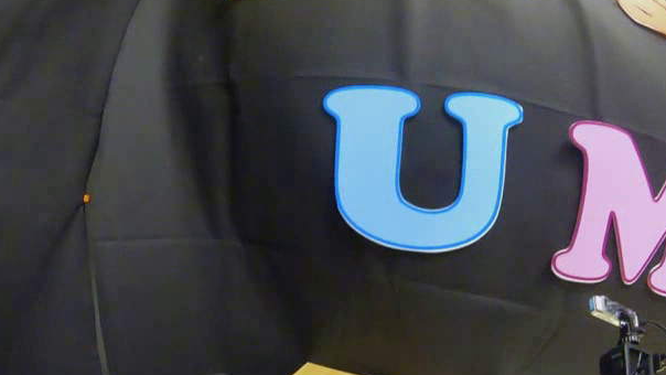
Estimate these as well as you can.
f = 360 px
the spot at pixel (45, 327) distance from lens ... 0.44 m
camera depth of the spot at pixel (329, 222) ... 0.63 m
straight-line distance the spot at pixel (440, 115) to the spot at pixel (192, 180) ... 0.49 m
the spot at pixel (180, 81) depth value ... 0.68 m
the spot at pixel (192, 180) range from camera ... 0.69 m
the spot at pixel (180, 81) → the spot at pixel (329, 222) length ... 0.47 m
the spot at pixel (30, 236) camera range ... 0.45 m
